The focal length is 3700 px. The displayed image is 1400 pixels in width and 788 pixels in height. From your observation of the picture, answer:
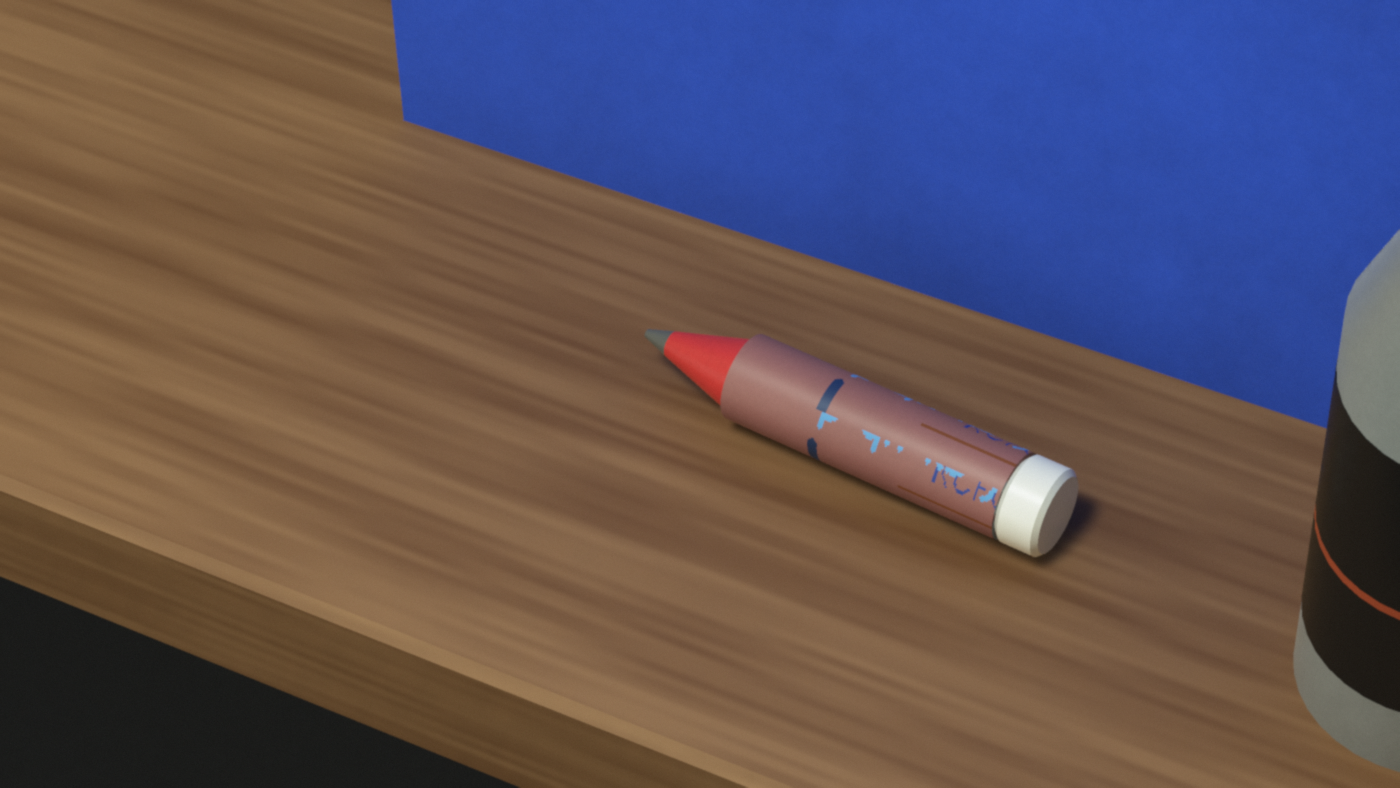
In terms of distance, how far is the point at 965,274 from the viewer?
0.684 m

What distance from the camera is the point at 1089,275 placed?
2.194 ft

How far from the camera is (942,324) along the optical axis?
2.254ft

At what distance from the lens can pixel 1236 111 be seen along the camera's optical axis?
62.6 cm

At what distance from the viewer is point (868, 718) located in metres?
0.623

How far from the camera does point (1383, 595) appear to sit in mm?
586

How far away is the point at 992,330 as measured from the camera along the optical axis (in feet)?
2.250

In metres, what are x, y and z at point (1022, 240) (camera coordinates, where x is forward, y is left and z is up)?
(0.671, -0.059, 0.028)

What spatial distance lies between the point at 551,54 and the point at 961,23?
9.1 cm

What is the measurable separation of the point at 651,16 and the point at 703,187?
4.0 centimetres

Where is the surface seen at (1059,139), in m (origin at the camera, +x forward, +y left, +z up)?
(0.649, -0.063, 0.045)

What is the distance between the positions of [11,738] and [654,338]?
109.4 cm

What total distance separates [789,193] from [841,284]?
2.0 centimetres

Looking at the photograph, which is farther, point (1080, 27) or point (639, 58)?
point (639, 58)

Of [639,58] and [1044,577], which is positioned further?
[639,58]

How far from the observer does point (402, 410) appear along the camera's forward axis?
0.675 meters
